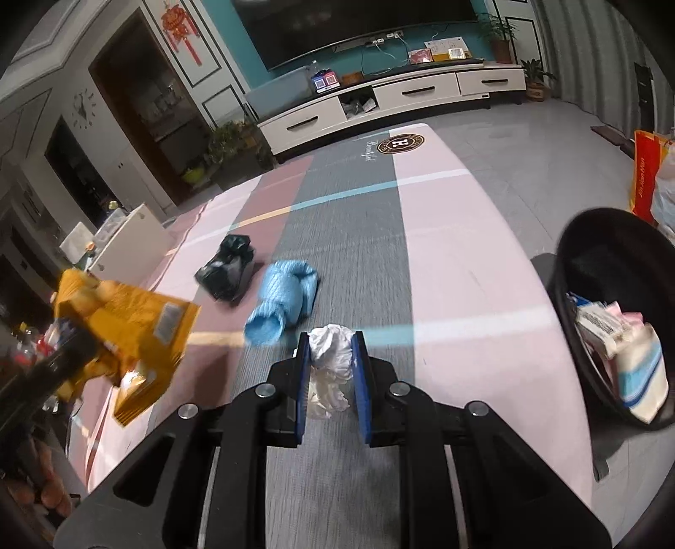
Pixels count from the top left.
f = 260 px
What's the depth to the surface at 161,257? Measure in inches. Around 18.7 in
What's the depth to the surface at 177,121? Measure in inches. Around 105.9 in
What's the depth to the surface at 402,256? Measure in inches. Around 9.1 in
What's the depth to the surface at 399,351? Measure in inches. Around 6.9 in
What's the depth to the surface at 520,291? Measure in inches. Around 6.4 in
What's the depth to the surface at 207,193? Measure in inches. Around 91.0 in
